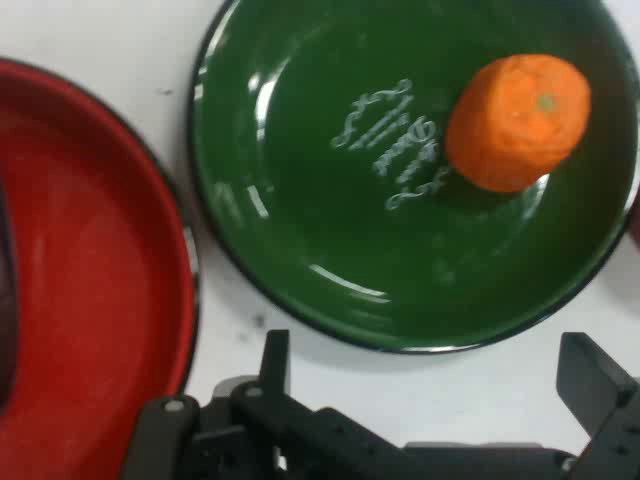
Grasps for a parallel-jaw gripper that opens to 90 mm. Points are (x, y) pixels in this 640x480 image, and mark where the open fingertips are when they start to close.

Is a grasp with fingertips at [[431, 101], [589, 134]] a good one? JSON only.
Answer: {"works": true}

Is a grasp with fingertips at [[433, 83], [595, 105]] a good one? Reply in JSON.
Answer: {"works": true}

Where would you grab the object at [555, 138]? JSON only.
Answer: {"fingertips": [[454, 65], [558, 191]]}

